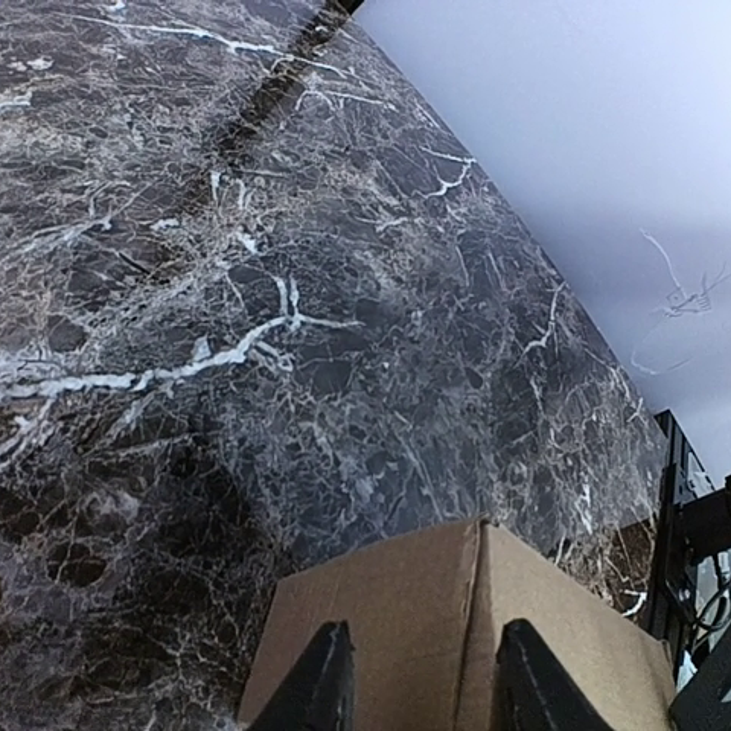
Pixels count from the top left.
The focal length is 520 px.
- If we only count the gripper's forward direction, how far is the plain brown paper box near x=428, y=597 from the fingertips?
- 2.2 cm
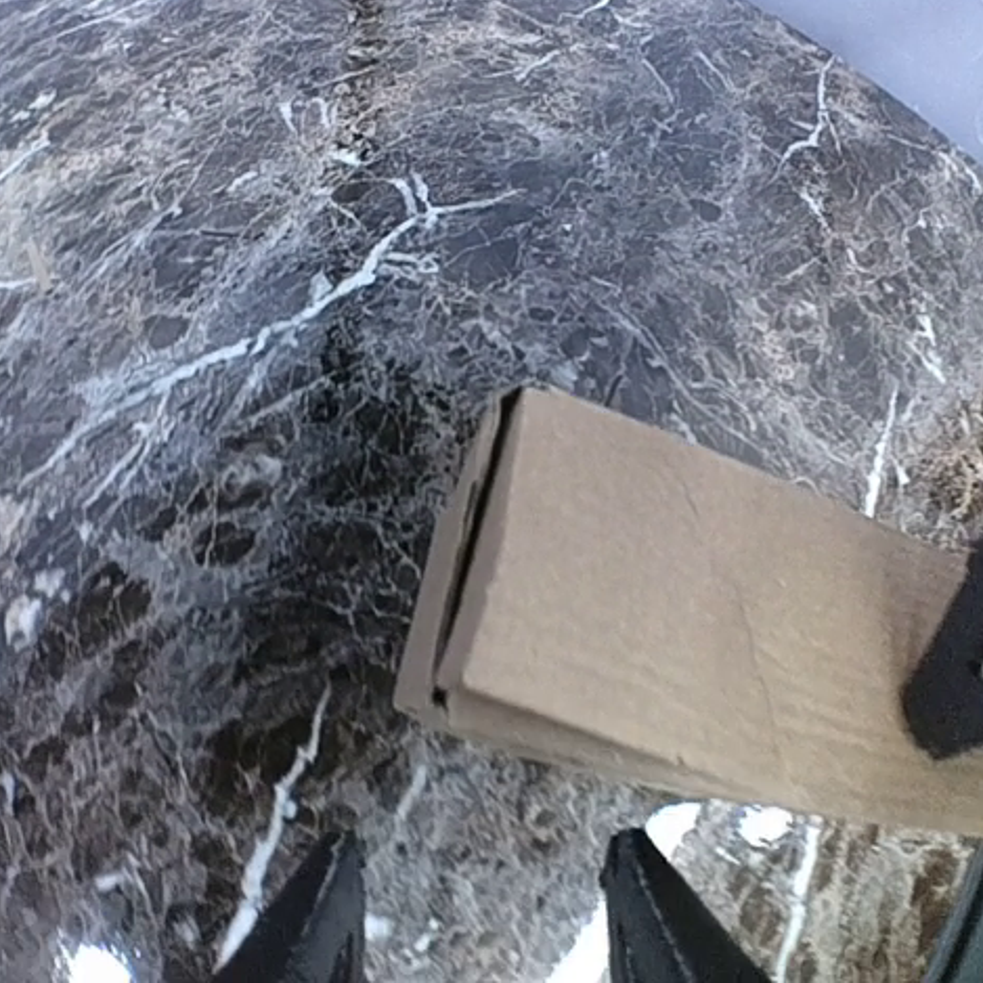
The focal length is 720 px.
- If we only count the gripper's forward direction, how far is the plain brown paper box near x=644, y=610 from the fingertips?
- 2.6 cm
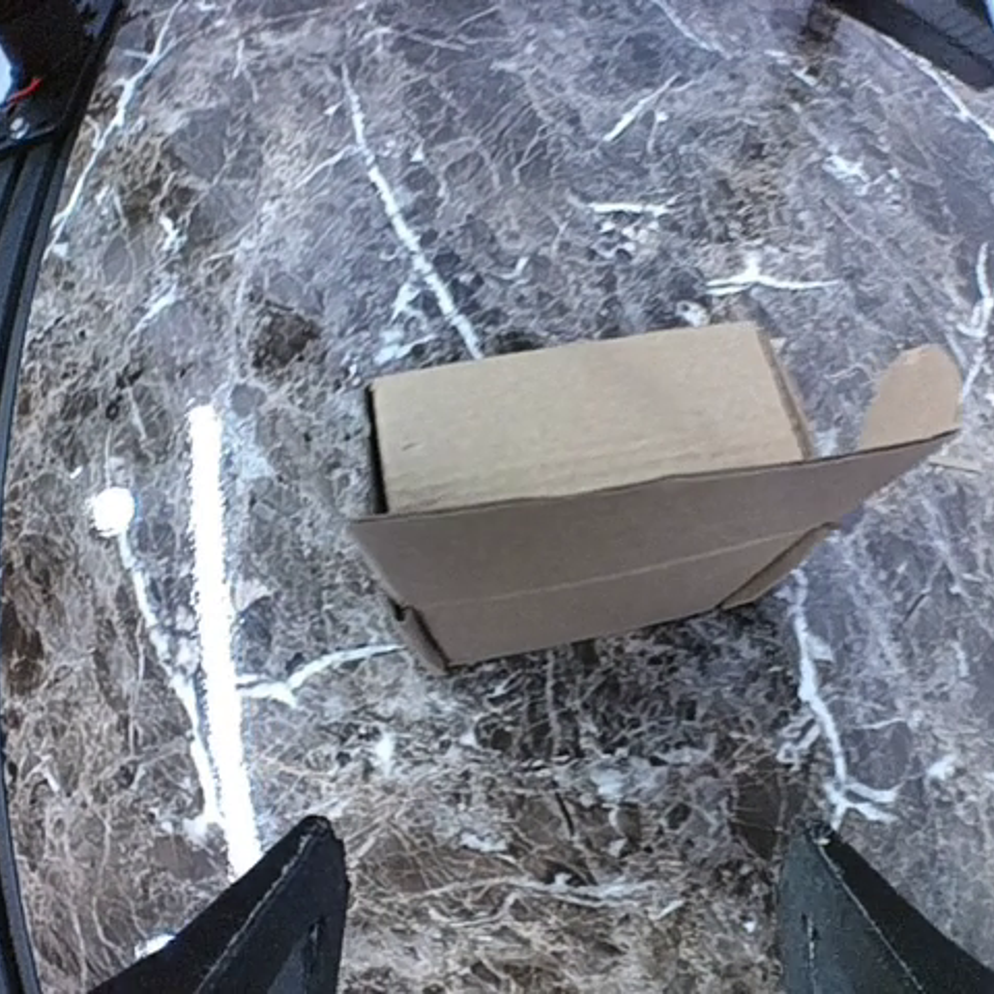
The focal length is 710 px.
- If we only count the gripper's forward direction, how far is the plain brown paper box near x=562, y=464 from the fingertips?
- 9.3 cm
